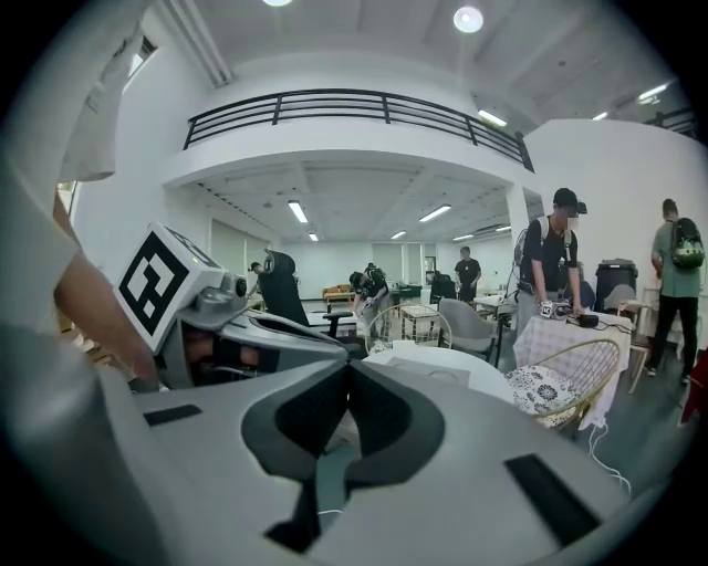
> What's the camera's distance to the point at (218, 224) in feet? Round it.
Close to 10 feet.
> Find the depth of the point at (394, 181). In feet, please. Round it.
9 feet or so.
> Tell me which of the box near (422, 369) and the point at (309, 272) sits nearer to the lens.
The box near (422, 369) is nearer the lens.
> How far off is the point at (316, 354) from the point at (481, 202) in feet? Round it.
The distance is about 15 feet.
> What depth would a depth sensor at the camera report for the point at (245, 205) in feet? Round it.
That's 11 feet.
> Next, the distance between the point at (394, 181) and the box near (422, 369). In feet, please. Round it.
Looks like 10 feet.
